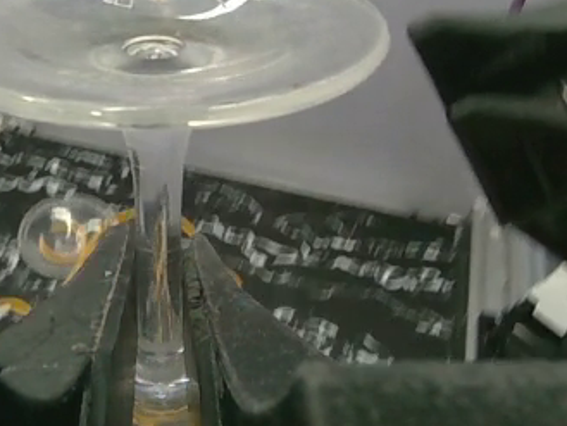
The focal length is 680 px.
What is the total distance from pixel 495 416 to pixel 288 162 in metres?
0.976

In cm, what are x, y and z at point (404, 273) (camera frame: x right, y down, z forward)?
(15.1, 7.6, 91.3)

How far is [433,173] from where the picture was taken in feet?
3.151

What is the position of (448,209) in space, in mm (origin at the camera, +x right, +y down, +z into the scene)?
(227, -7, 1000)

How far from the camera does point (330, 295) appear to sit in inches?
34.48

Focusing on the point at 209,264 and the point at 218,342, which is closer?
the point at 218,342

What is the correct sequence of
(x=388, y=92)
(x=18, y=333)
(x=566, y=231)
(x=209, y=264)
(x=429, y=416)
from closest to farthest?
1. (x=429, y=416)
2. (x=18, y=333)
3. (x=209, y=264)
4. (x=566, y=231)
5. (x=388, y=92)

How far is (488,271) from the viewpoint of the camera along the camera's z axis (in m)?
0.921

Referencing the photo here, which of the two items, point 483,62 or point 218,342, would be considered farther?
point 483,62

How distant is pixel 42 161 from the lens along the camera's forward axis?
0.993 m

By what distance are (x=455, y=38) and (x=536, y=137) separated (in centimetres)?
5.4

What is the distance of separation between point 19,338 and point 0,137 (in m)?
1.031

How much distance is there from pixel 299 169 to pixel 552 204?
2.264ft

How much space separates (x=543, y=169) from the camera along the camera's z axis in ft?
1.021

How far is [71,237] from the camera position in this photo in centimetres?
46.2

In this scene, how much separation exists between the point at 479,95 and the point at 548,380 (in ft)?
1.068

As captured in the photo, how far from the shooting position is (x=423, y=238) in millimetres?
954

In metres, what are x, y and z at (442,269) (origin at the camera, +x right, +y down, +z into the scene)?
(0.199, 0.071, 0.921)

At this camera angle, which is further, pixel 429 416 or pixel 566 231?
pixel 566 231

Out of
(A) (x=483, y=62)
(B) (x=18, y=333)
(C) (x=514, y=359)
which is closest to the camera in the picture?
(B) (x=18, y=333)

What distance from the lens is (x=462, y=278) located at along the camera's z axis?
0.916 meters

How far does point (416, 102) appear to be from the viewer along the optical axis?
88.8 centimetres

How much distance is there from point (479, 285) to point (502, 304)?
34 mm
